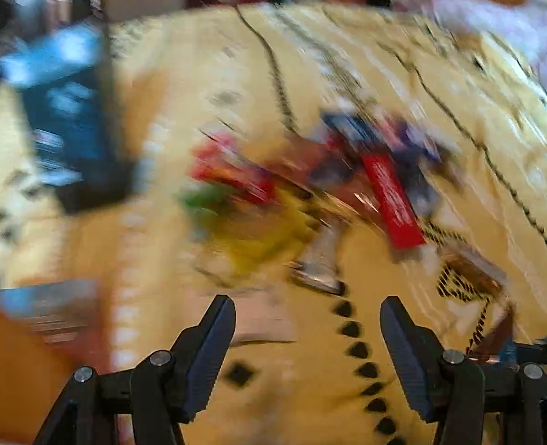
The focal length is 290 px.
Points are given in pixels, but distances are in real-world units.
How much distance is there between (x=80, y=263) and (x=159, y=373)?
0.22 meters

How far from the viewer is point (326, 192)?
0.29 metres

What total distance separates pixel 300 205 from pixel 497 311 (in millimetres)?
226

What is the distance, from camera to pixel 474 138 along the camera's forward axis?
39.9 centimetres

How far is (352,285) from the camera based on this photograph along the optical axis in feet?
0.77

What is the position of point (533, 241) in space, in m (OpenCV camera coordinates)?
(0.341, 0.023, 0.264)

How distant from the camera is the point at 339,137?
314 millimetres

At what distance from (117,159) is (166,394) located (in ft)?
0.84

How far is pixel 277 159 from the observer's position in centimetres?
29.9

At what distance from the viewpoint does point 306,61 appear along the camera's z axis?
0.54 metres

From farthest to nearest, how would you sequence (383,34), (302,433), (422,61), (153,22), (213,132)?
(153,22) → (383,34) → (422,61) → (213,132) → (302,433)

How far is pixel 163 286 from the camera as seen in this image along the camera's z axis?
22.2 cm

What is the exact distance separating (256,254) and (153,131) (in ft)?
0.80

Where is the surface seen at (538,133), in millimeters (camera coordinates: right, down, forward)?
(558, -200, 398)

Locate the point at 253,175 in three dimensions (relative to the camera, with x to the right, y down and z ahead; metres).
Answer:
(-0.019, -0.044, 0.266)

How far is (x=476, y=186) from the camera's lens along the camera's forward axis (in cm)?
32.2

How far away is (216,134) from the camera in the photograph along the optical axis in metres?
0.35

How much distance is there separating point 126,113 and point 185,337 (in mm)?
420

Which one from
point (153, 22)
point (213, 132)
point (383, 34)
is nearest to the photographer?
point (213, 132)

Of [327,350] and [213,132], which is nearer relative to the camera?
[327,350]

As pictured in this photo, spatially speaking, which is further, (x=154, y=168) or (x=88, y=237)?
(x=154, y=168)

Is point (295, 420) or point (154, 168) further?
point (154, 168)

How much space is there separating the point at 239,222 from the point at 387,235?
5.67 inches
